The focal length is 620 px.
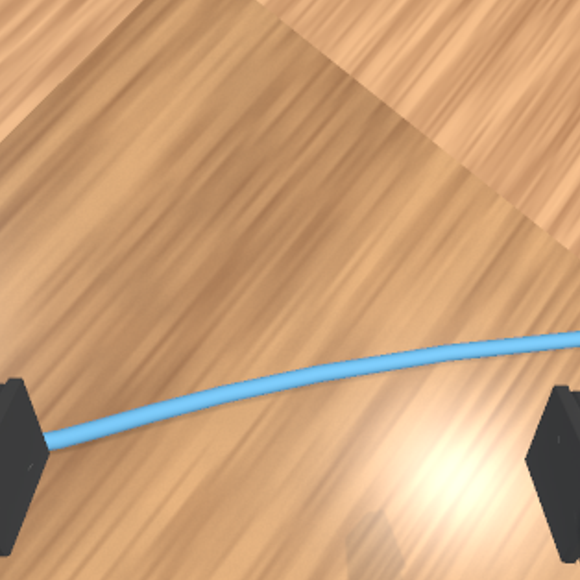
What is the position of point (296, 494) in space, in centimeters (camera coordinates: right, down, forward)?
(0.2, 6.8, 20.0)

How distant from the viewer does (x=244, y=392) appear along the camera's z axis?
0.656ft

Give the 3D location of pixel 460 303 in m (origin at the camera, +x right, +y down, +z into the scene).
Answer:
(0.062, 0.006, 0.226)

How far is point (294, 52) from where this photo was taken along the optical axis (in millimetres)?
241

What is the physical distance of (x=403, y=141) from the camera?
0.783 ft

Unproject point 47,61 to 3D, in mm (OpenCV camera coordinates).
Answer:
(-85, -79, 226)

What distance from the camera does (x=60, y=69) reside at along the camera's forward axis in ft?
0.742

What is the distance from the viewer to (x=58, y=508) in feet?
0.616

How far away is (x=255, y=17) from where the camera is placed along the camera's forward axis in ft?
0.794

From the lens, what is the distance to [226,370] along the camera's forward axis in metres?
0.207

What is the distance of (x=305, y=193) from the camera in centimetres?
22.7

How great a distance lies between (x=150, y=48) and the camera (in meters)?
0.232
